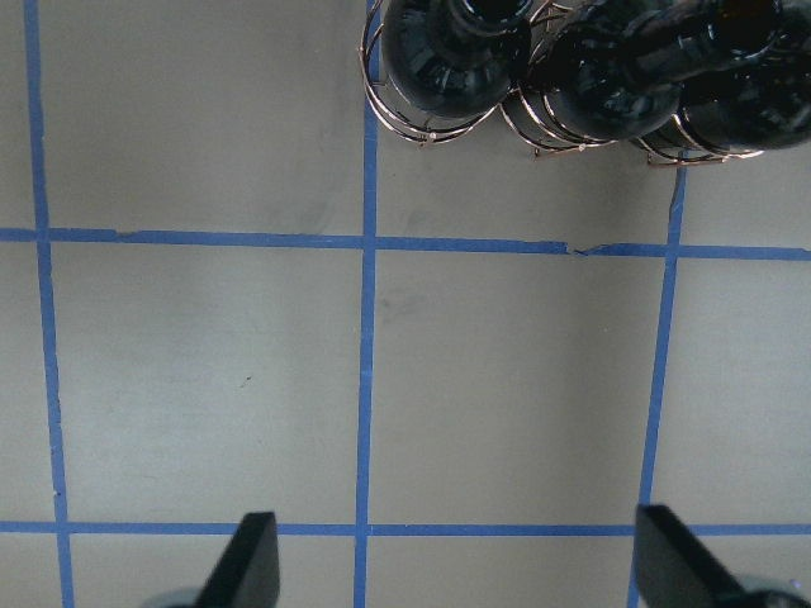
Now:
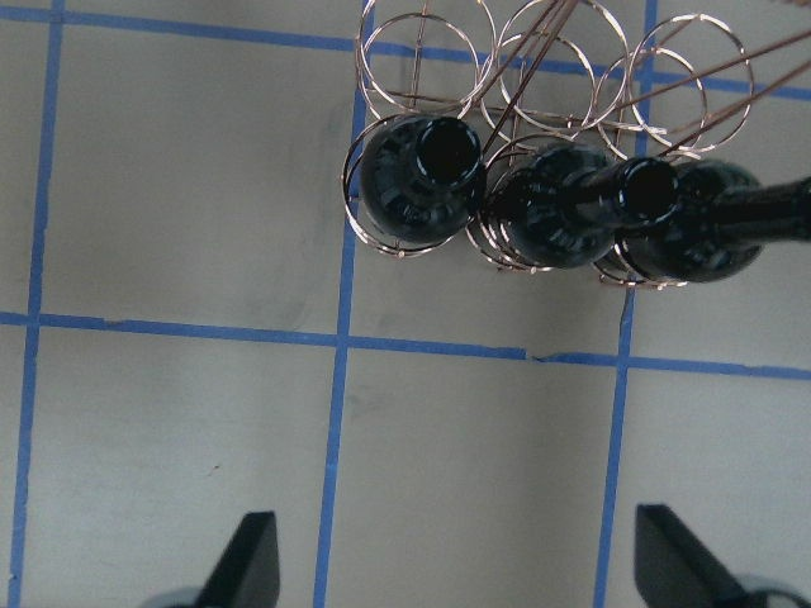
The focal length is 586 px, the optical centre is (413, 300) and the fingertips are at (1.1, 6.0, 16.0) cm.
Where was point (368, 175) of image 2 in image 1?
[392, 42]
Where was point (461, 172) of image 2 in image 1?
[517, 3]
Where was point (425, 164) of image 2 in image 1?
[470, 1]
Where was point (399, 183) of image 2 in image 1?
[432, 42]
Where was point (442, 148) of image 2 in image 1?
out of view
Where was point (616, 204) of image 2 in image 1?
[703, 40]
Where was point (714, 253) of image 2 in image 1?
[796, 112]
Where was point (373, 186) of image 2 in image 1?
[400, 54]
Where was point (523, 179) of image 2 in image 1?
[573, 35]
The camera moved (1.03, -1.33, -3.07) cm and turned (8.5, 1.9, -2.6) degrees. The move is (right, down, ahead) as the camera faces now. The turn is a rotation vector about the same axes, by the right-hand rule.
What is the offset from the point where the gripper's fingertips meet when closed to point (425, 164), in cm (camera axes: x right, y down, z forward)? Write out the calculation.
Same point in image 1: (470, 1)
Lens distortion: small
Corrected for the turn = (470, 1) rotated by (-8.5, -1.9, 2.6) degrees = (458, 106)
Parallax in y = 106 - 164 = -58 px
Pixels from centre = 106 - 300 = -194 px
Depth = (focal length × move down - pixels from centre × move ahead) / parallax = (586 × (-1.33) - (-194) × (-3.07)) / (-58) = (-779.38 - 595.58) / (-58) = -1374.96 / (-58) = 23.7 cm
Right of the camera = (x - centre x) × depth / focal length = (425 - 413) × 23.7 / 586 = 0.5 cm
Down from the camera = (y - centre y) × depth / focal length = (164 - 300) × 23.7 / 586 = -5.5 cm
Offset = (right, down, depth) - fingertips = (0.5, -5.5, 23.7) - (1.1, 6.0, 16.0) = (-0.6, -11.5, 7.7) cm
Would the fingertips close on that exact spot? no
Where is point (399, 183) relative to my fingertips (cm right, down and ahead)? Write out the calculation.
Same point in image 1: (432, 42)
Lens distortion: small
Corrected for the turn = (432, 42) rotated by (-8.5, -1.9, 2.6) degrees = (421, 141)
Parallax in y = 141 - 183 = -42 px
Pixels from centre = 141 - 300 = -159 px
Depth = (focal length × move down - pixels from centre × move ahead) / parallax = (586 × (-1.33) - (-159) × (-3.07)) / (-42) = (-779.38 - 488.13) / (-42) = -1267.51 / (-42) = 30.2 cm
Right of the camera = (x - centre x) × depth / focal length = (399 - 413) × 30.2 / 586 = -0.7 cm
Down from the camera = (y - centre y) × depth / focal length = (183 - 300) × 30.2 / 586 = -6.0 cm
Offset = (right, down, depth) - fingertips = (-0.7, -6.0, 30.2) - (1.1, 6.0, 16.0) = (-1.8, -12.0, 14.2) cm
Would the fingertips close on that exact spot? no
